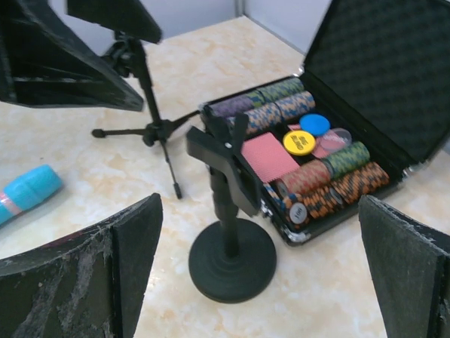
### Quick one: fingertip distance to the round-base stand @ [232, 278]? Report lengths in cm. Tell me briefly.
26.7 cm from the fingertips.

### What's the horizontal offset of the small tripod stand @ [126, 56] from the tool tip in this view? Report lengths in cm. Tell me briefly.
Close to 16.4 cm to the left.

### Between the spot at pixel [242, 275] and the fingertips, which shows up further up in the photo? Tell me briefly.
In the photo, the fingertips appear further up.

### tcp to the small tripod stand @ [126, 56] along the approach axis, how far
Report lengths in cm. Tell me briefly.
That'd be 25.9 cm.

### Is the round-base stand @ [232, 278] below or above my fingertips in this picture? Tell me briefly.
The round-base stand @ [232, 278] appears below the fingertips in the picture.

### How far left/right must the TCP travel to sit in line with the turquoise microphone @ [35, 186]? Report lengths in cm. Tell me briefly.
About 31.3 cm to the left, I think.

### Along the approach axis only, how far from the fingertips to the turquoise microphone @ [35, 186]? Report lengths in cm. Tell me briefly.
That'd be 17.4 cm.

